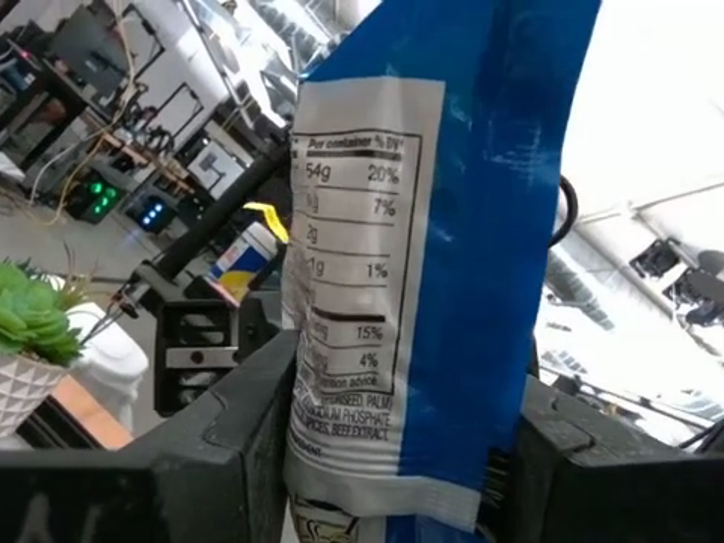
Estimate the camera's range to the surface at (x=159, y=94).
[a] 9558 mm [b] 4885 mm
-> [b]
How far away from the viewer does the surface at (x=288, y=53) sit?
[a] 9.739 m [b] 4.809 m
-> [b]
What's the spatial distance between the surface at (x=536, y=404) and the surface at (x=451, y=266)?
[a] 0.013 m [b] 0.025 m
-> [b]
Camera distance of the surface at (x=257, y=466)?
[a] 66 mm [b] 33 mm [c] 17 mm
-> [a]
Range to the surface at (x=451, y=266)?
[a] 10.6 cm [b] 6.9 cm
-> [b]
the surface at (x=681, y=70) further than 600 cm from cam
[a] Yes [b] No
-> [b]
